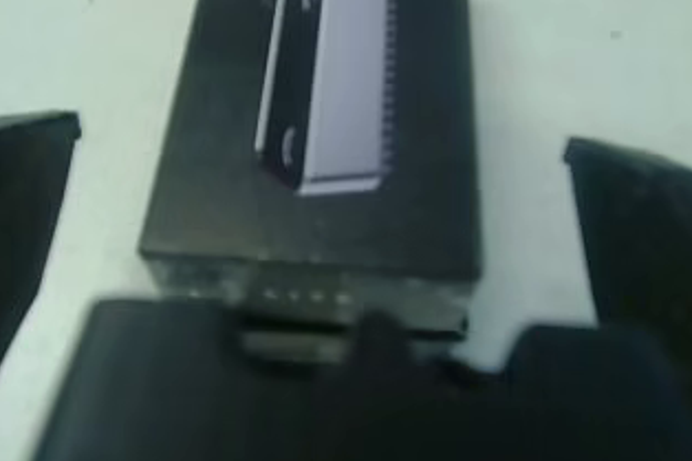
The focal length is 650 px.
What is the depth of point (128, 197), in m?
0.159
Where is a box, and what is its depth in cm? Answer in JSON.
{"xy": [311, 201], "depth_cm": 10.7}
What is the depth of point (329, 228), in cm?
10.5
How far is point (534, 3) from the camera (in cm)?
19.8
